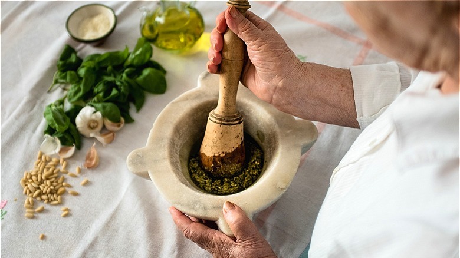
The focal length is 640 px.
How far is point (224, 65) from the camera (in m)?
0.767
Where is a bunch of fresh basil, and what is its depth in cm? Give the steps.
Location: (101, 87)
Edges: (43, 115), (154, 61)
Size in pixels = √((154 - 43)² + (115 - 61)²) = 123 px
Actual size ≈ 18.1 cm
Distance from the camera = focal length · actual size / size in pixels = 640 · 18.1 / 123 = 94.2 cm
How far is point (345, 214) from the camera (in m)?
0.679
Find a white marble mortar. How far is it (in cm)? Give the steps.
Location: (189, 137)
Edges: (127, 160), (311, 146)
Size in pixels = √((311 - 127)² + (160 - 146)²) = 185 px
Actual size ≈ 23.0 cm
Distance from the camera = focal length · actual size / size in pixels = 640 · 23.0 / 185 = 79.6 cm
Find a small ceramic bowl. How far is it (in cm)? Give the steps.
Location: (91, 23)
Edges: (66, 29), (116, 17)
Size in pixels = √((116 - 66)² + (29 - 17)²) = 51 px
Actual size ≈ 8.1 cm
Distance from the camera = focal length · actual size / size in pixels = 640 · 8.1 / 51 = 101.6 cm
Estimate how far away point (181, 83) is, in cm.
96.8
